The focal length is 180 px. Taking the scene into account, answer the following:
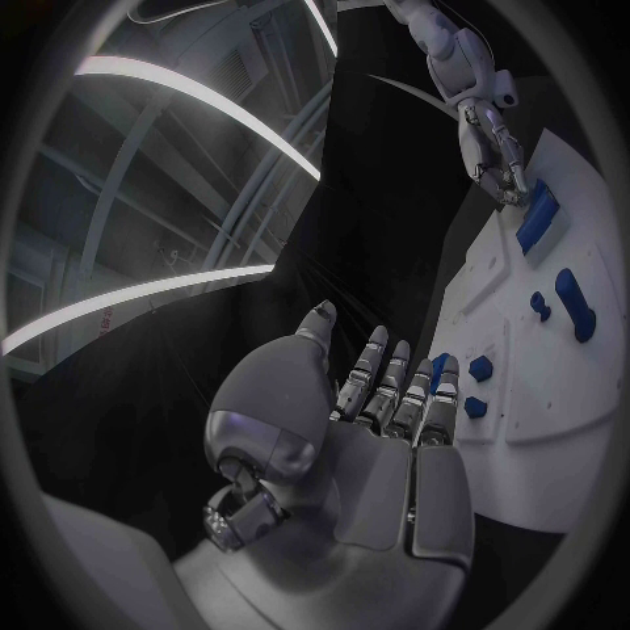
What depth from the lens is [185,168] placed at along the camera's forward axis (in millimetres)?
1693

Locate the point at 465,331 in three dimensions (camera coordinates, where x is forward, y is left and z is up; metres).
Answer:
(0.207, -0.214, -0.015)

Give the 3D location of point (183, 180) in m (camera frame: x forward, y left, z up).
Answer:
(1.743, 1.819, 1.495)

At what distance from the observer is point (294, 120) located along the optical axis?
7.166 feet

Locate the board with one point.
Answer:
(525, 394)

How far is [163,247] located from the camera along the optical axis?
191.5 cm

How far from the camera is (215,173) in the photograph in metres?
2.111

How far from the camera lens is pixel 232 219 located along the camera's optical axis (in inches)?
91.97

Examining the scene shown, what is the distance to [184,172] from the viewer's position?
67.14 inches

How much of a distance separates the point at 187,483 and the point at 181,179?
2.716m

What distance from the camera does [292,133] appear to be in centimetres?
226.0

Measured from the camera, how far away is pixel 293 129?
2.233m

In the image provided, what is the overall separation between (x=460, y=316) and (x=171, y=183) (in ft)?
9.656
